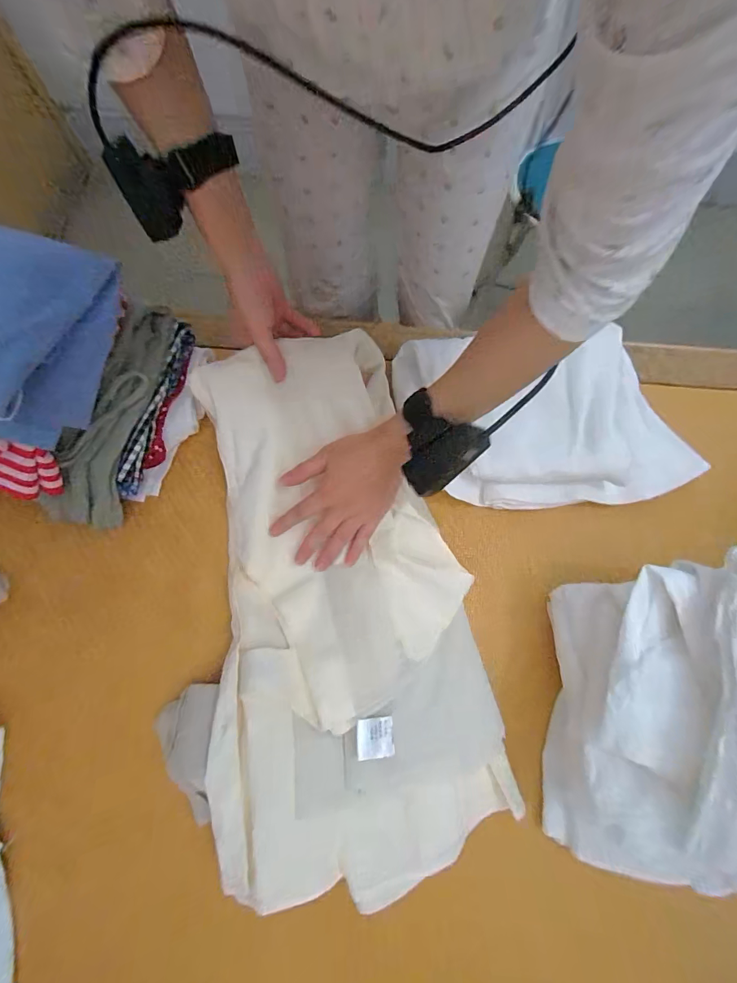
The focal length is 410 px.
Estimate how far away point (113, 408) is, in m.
0.42
